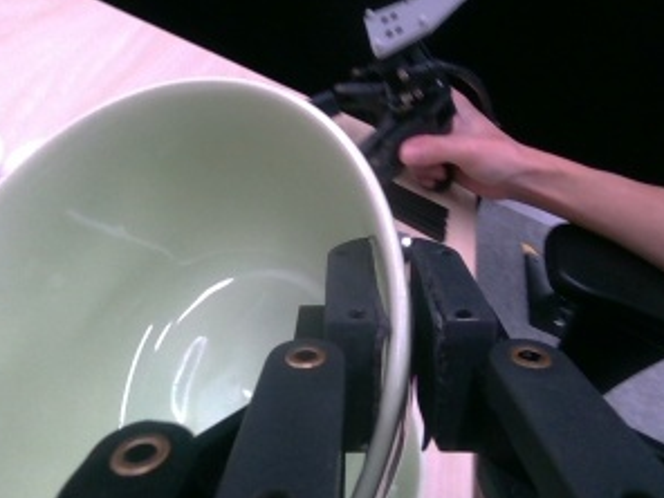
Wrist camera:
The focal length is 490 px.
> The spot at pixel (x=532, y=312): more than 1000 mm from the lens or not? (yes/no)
yes
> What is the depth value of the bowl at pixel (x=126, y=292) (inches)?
6.6 in
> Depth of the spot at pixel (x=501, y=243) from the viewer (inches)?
64.4 in
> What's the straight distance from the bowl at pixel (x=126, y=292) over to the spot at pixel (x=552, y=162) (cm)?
34.8 cm
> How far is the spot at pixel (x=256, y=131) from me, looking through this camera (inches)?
5.5 in
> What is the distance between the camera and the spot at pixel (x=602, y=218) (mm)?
402 mm
